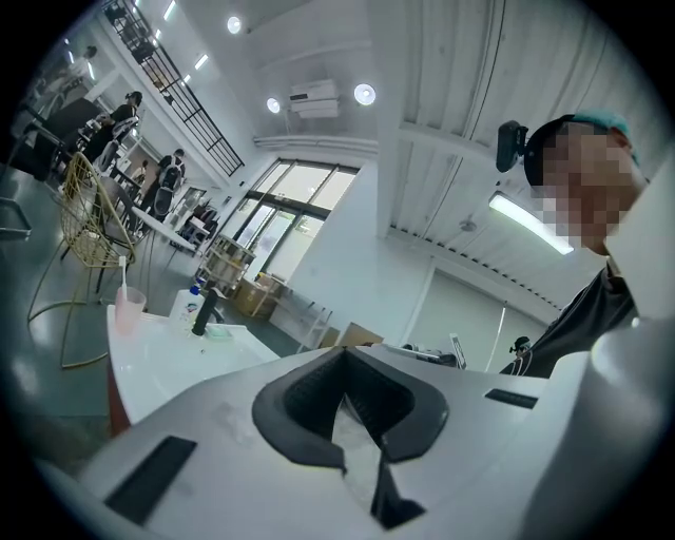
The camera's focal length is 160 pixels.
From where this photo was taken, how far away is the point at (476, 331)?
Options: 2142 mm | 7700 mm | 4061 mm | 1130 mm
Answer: 2142 mm
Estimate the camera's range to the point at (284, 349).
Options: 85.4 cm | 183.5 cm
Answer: 183.5 cm
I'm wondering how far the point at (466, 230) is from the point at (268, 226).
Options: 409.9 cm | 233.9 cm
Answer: 409.9 cm
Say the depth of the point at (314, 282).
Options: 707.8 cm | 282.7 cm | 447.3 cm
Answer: 282.7 cm
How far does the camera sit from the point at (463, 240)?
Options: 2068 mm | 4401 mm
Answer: 2068 mm
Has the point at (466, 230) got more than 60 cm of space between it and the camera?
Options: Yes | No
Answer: Yes
